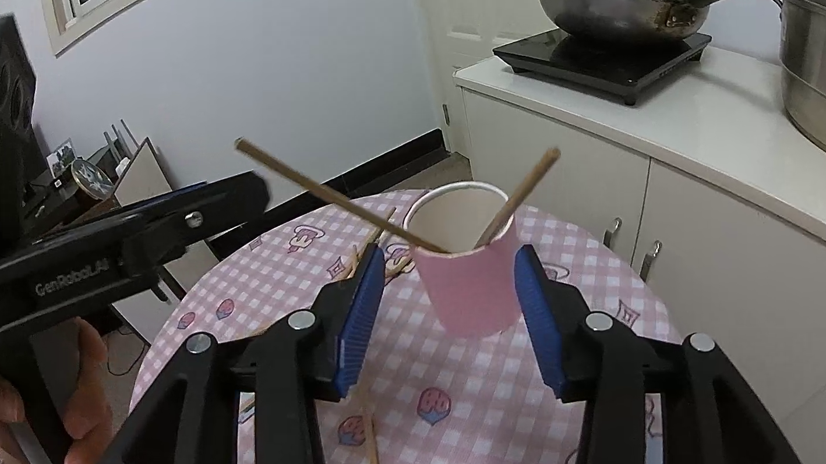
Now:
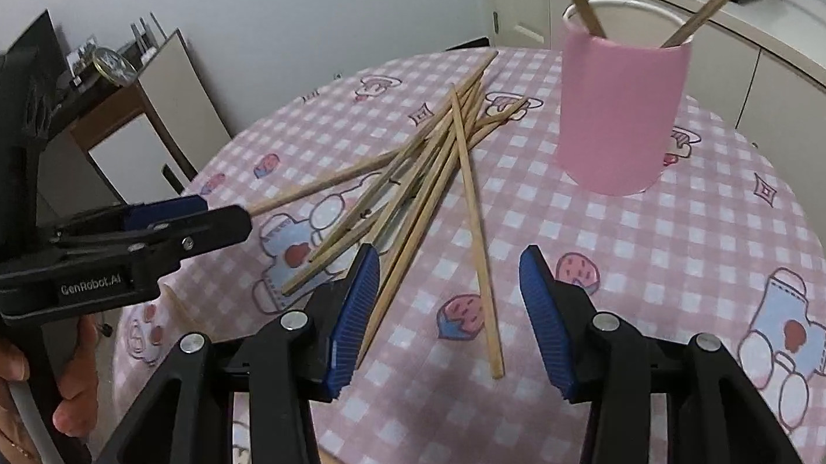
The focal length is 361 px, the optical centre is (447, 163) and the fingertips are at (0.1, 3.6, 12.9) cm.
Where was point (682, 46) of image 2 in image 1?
[490, 244]
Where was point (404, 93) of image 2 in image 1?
[325, 245]
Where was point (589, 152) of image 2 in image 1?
[452, 309]
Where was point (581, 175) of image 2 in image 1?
[448, 323]
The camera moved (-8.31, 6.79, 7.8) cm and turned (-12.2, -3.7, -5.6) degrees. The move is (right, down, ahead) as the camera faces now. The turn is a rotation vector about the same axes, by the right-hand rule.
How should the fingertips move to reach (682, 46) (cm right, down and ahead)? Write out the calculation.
Same point in image 1: (490, 244)
Lens distortion: too large to triangulate
Depth by eye ≈ 15.2 cm
Right of the camera ≈ 12.3 cm
Down from the camera ≈ -6.1 cm
Offset = (right, down, depth) - fingertips = (12.3, -6.1, 15.2) - (0.1, 3.6, 12.9) = (12.2, -9.7, 2.3) cm
Between the fingers? no
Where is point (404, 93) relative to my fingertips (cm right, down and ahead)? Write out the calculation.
Same point in image 1: (325, 245)
Lens distortion: too large to triangulate
Depth by eye ≈ 36.1 cm
Right of the camera ≈ -4.4 cm
Down from the camera ≈ -7.2 cm
Offset = (right, down, depth) - fingertips = (-4.4, -7.2, 36.1) - (0.1, 3.6, 12.9) = (-4.5, -10.8, 23.2) cm
Between the fingers? no
